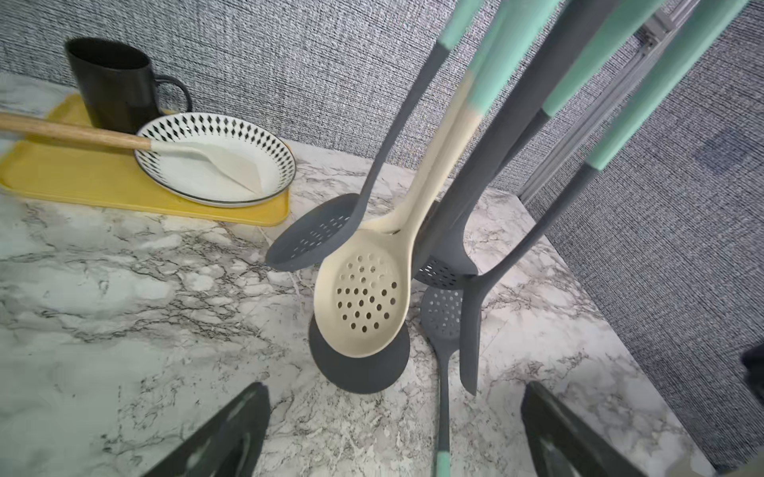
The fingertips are 9.0 inches off the table.
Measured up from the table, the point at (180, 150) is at 1.2 inches.
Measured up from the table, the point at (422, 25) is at 9.9 inches.
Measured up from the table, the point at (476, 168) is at 10.1 inches.
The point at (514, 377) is 0.0 inches above the table.
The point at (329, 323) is 3.9 inches above the table.
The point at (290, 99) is 2.1 inches above the table.
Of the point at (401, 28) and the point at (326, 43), the point at (401, 28) is higher.
